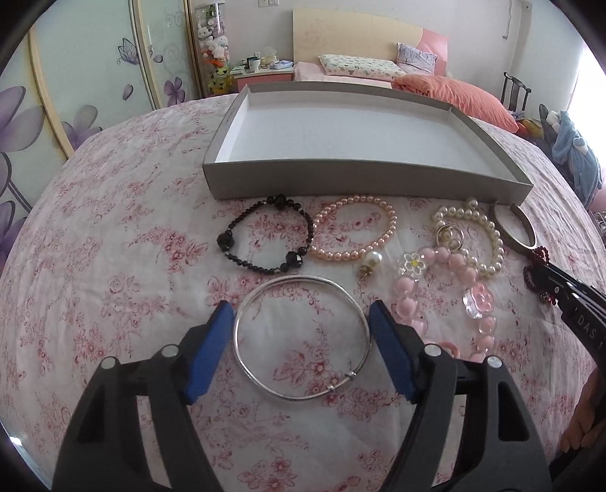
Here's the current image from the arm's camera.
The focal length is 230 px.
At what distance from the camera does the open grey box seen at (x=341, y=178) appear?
Approximately 0.156 m
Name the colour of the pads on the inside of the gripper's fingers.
The pads are blue.
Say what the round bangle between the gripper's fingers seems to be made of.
It seems to be made of shiny metal.
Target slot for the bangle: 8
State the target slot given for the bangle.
Slot 8.
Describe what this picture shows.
A gripper with blue pads is positioned around a silver bangle on a floral cloth, with several bracelets and an open grey box nearby and a bed in the background.
